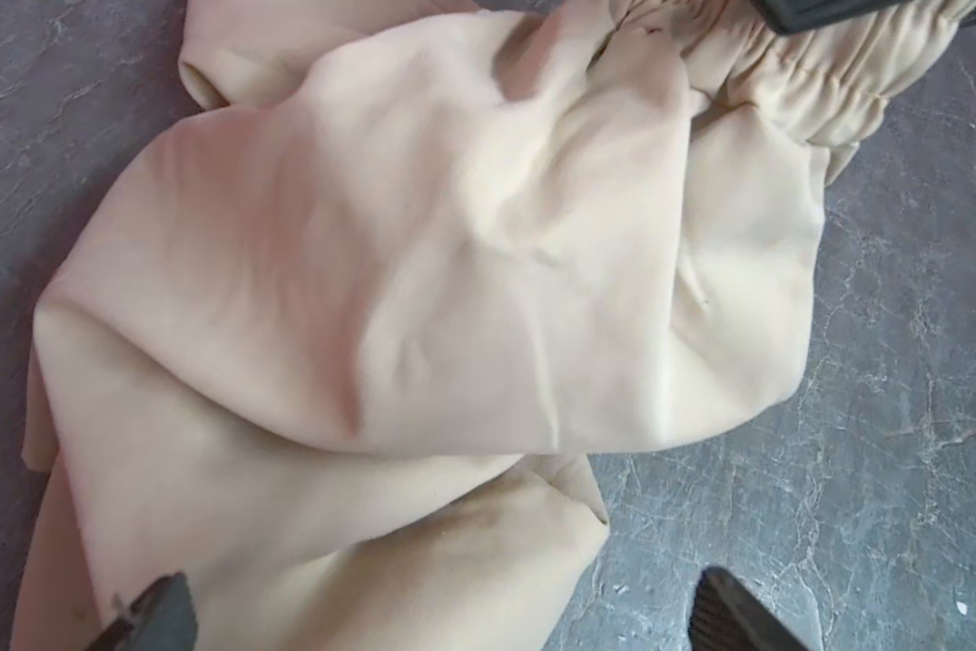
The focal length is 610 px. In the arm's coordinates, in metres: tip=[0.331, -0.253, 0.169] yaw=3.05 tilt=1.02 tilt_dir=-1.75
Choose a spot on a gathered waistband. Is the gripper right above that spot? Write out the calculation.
Gathered waistband: at (802, 74)
Spot straight below the gripper: (379, 639)
Offset right in the picture ≈ 0.096 m
Offset up in the picture ≈ 0.113 m
Picture right, in the arm's axes = (cos(yaw), sin(yaw)) = (cos(3.05), sin(3.05)) = (-0.996, 0.091)
Picture up, in the arm's axes = (-sin(yaw), cos(yaw)) = (-0.091, -0.996)
Move = offset right × picture right + offset up × picture up = 0.096 × (-0.996, 0.091) + 0.113 × (-0.091, -0.996) = (-0.106, -0.104) m
Goal = tip + move = (0.331, -0.253) + (-0.106, -0.104) = (0.225, -0.357) m
Length of the move = √((-0.106)² + (-0.104)²) = 0.148 m
Lined up (within 0.02 m)? 0.148 ≥ 0.02, so no
